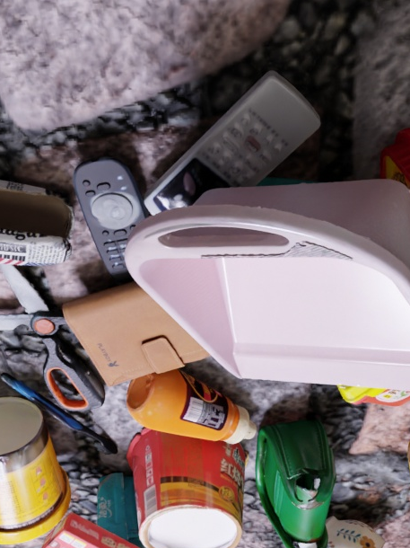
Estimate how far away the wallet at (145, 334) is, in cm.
75.3
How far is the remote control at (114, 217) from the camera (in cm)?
69.7
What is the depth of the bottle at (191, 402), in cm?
84.2
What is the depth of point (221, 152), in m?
0.64
